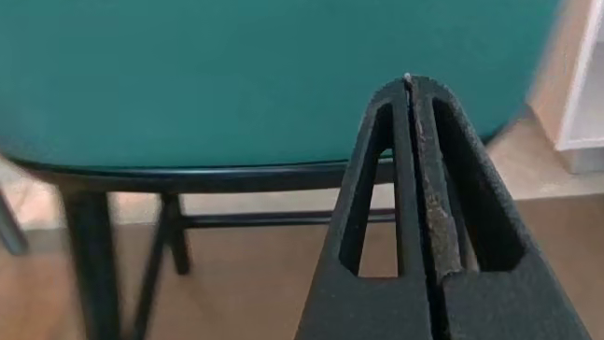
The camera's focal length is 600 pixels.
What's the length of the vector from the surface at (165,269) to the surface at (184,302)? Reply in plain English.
Straight line: 7.1 centimetres.
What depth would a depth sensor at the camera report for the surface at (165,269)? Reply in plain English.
Looks like 98.4 centimetres.
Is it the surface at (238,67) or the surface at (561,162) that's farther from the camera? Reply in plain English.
The surface at (561,162), by depth.
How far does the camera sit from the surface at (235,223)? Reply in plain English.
Estimated at 101.8 centimetres.
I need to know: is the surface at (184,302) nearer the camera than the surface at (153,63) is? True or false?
false
